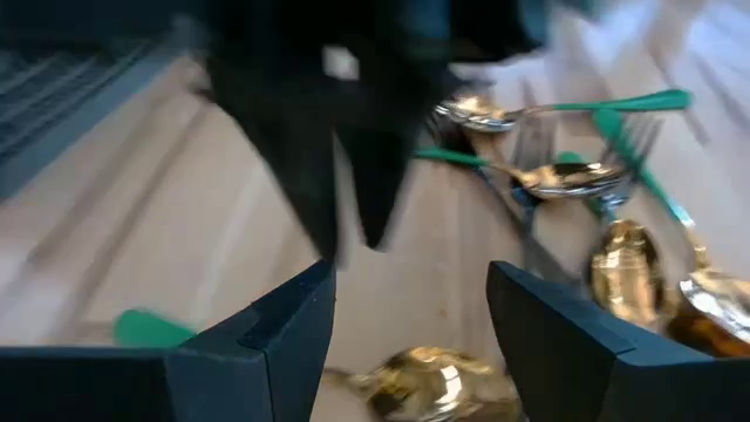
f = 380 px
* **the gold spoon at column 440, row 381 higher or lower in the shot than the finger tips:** lower
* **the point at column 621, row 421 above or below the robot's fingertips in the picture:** below
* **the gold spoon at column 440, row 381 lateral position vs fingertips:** 15 millimeters to the right
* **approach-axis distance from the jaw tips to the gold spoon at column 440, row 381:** 23 millimeters
